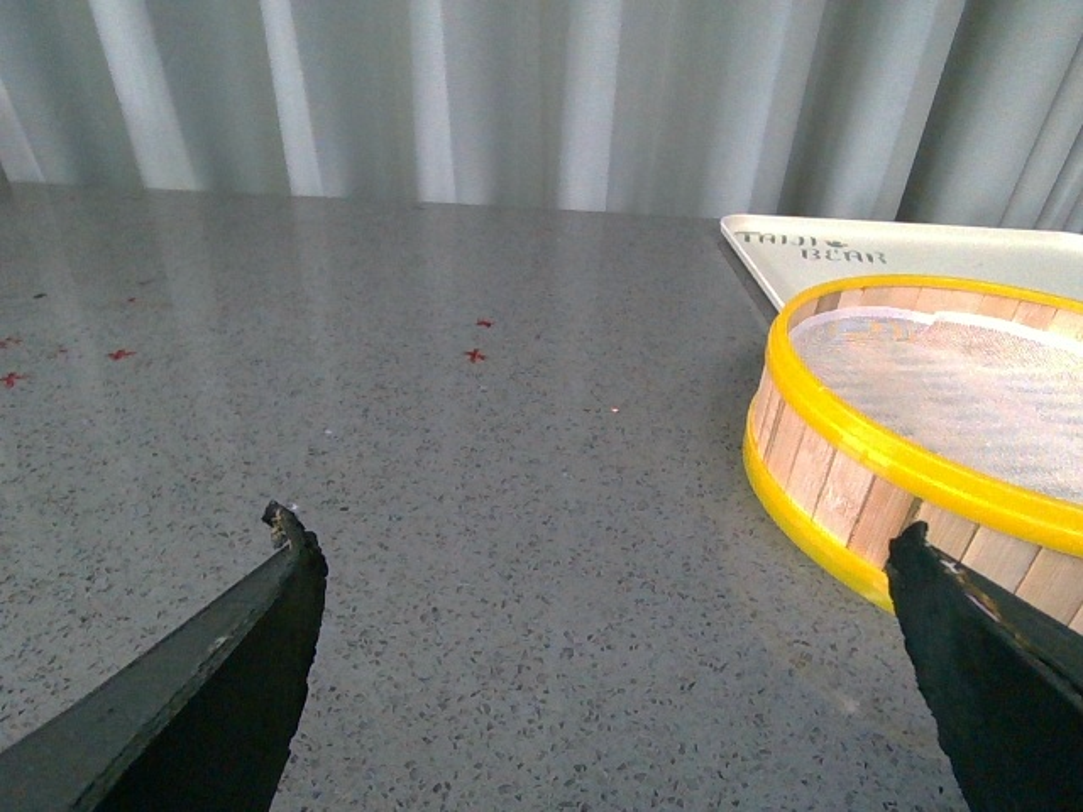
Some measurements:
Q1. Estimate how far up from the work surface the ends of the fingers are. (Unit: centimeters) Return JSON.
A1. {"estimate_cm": 11.5}

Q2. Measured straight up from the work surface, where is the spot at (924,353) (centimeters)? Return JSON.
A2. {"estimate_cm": 3.1}

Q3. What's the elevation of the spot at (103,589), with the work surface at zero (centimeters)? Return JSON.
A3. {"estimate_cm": 0.0}

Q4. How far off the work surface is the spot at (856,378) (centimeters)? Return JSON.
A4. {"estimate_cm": 3.0}

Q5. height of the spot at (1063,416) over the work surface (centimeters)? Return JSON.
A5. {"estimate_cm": 2.6}

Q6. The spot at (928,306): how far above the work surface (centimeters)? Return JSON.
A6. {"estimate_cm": 5.2}

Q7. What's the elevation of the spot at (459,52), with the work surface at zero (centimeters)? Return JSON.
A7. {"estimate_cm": 14.5}

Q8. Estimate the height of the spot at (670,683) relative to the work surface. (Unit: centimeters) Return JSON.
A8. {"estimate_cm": 0.0}

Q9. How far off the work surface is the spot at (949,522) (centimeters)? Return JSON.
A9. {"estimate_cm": 4.7}

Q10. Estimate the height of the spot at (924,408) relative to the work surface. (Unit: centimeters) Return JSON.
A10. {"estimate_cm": 2.8}

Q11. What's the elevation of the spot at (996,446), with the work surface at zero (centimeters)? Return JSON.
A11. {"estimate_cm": 2.5}

